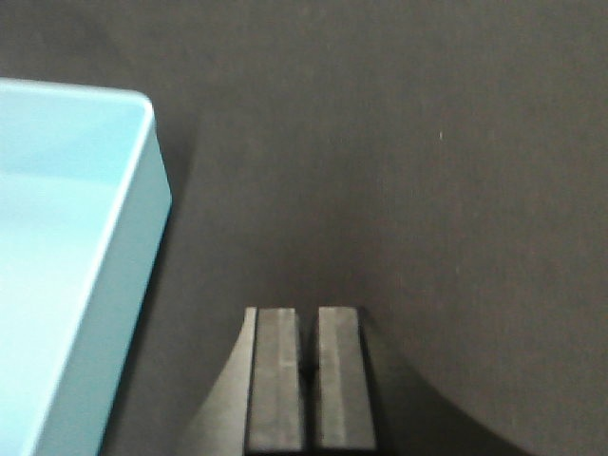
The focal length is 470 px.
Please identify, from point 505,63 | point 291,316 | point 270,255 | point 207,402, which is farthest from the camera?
point 505,63

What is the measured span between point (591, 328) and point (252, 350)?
31.4 centimetres

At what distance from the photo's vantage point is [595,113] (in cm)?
41.8

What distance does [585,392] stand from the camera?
0.306 meters

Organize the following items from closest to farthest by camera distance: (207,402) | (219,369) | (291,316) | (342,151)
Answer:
1. (207,402)
2. (291,316)
3. (219,369)
4. (342,151)

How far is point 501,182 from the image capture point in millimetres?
384

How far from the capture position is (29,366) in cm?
31.6

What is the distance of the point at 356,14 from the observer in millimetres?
482

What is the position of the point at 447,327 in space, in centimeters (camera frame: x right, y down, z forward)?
(10.2, 7.9, 32.7)

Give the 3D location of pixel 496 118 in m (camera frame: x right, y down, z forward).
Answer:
(0.173, -0.085, 0.416)

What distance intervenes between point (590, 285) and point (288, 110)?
276mm

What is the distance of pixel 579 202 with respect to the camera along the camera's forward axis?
1.226 ft

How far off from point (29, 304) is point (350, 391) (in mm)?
321

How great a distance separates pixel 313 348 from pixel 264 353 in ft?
0.037

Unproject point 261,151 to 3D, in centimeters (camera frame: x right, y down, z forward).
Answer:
(-3.4, -5.4, 40.0)

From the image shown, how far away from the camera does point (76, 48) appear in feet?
1.510

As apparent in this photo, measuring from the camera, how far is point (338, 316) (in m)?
0.109

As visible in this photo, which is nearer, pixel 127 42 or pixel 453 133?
pixel 453 133

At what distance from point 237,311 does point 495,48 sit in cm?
35.1

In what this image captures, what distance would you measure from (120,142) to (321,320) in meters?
0.276

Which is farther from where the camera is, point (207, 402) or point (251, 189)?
point (251, 189)

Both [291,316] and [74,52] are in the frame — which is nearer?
[291,316]

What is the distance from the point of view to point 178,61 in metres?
0.451
